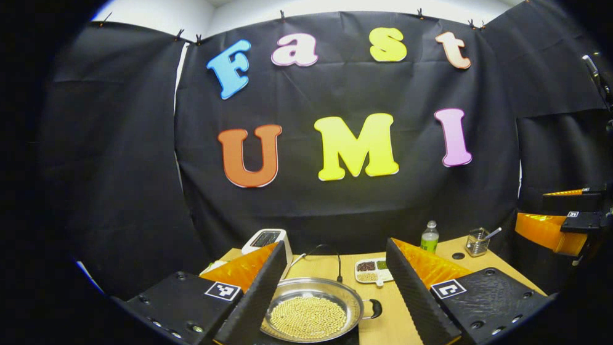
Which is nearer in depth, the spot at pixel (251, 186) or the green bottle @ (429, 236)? the green bottle @ (429, 236)
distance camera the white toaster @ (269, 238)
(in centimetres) 65.5 cm
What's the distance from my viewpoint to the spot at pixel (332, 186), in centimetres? 79.9 cm
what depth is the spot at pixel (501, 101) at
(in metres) 0.558 m
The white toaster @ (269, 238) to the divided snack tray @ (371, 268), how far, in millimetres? 372 mm
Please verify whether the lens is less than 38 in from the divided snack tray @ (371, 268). yes
